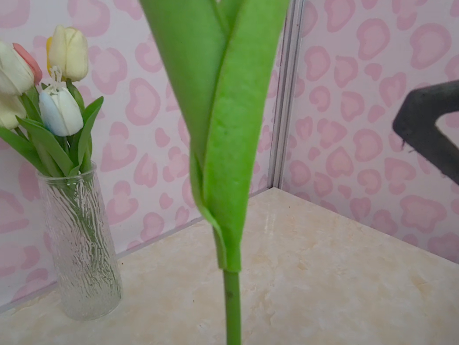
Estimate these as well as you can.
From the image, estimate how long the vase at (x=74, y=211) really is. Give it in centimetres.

19.5 cm.

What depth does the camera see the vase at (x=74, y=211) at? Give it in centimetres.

35.7 cm.

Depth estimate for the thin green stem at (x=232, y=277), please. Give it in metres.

0.084 m.

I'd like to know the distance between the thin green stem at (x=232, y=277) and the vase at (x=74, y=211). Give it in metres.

0.333 m.

